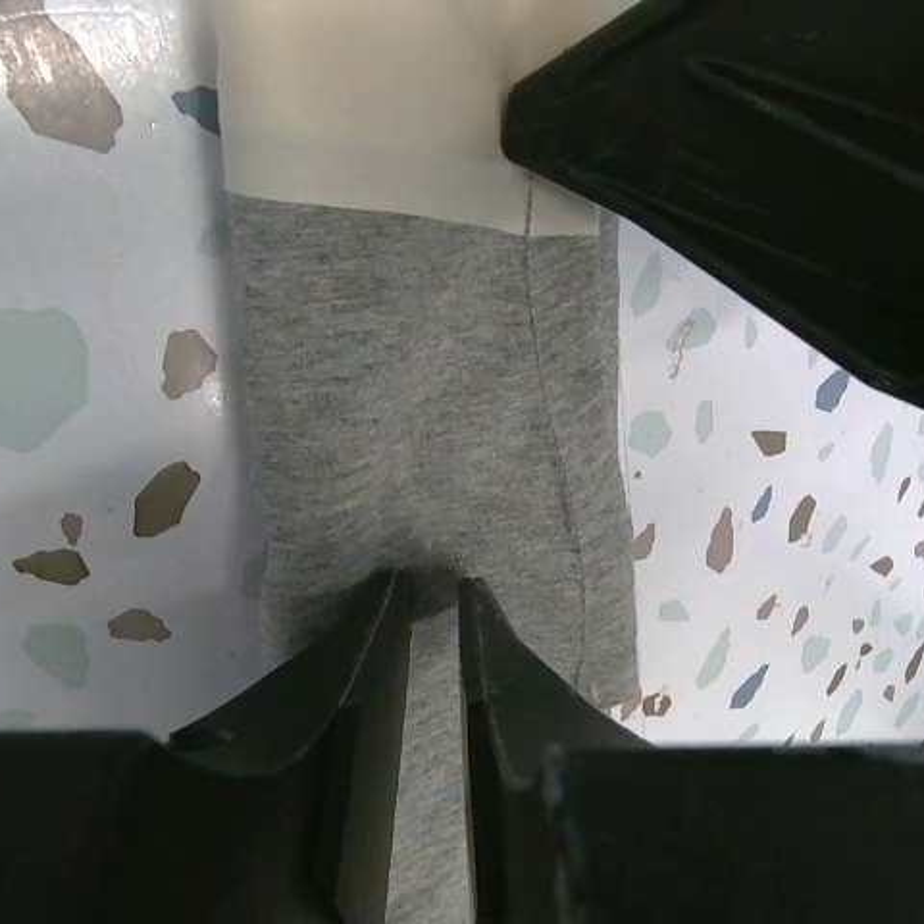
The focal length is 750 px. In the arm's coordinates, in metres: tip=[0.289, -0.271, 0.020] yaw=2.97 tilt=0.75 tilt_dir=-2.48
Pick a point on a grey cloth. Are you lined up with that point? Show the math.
Grey cloth: at (430, 360)
Where the gripper would land if lowered vertically: (432, 591)
Offset right in the image: about -0.001 m
Offset up in the image: about 0.046 m
Image right, in the arm's axes = (cos(yaw), sin(yaw)) = (cos(2.97), sin(2.97)) = (-0.985, 0.171)
Image up, in the arm's axes = (-sin(yaw), cos(yaw)) = (-0.171, -0.985)
Move = offset right * image right + offset up * image up = -0.001 * (-0.985, 0.171) + 0.046 * (-0.171, -0.985) = (-0.007, -0.045) m
Goal = tip + move = (0.289, -0.271) + (-0.007, -0.045) = (0.282, -0.316) m
Length of the move = sqrt((-0.007)^2 + (-0.045)^2) = 0.046 m
Lined up (within 0.02 m)? 0.046 >= 0.02, so no
